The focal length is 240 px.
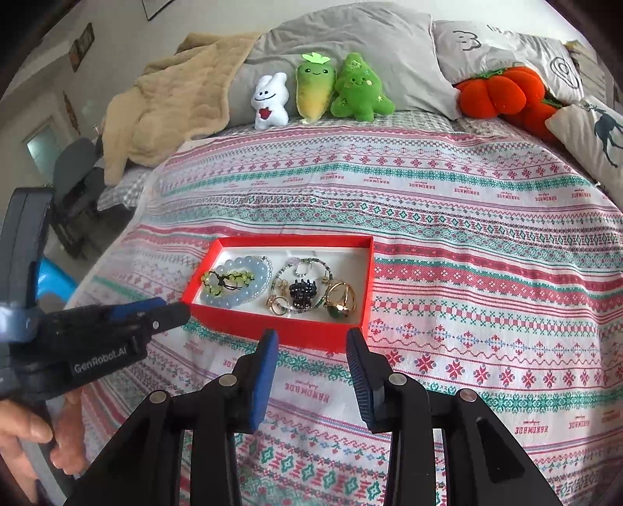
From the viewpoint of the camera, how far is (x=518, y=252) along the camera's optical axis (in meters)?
0.211

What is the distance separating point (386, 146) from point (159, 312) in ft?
1.296

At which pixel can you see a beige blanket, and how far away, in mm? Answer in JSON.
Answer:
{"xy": [175, 105], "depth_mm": 657}

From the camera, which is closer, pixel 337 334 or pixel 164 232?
pixel 337 334

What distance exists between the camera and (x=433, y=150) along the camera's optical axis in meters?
0.320

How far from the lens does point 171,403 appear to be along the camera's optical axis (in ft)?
0.203

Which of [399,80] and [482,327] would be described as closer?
[482,327]

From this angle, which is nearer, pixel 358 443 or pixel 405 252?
pixel 358 443

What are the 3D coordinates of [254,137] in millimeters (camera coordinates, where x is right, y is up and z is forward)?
(-133, 308, 469)

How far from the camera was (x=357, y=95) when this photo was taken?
458 mm

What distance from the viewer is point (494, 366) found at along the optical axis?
15.1cm

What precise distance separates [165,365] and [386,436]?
23.3 centimetres

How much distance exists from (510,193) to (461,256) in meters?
0.165

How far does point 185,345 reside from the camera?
23.5 centimetres

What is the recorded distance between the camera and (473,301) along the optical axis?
192 mm

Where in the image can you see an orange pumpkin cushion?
(502, 93)

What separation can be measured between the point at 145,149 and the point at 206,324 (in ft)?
3.103

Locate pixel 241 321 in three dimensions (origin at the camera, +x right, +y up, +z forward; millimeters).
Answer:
(-61, -41, 197)

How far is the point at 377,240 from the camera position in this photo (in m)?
0.262
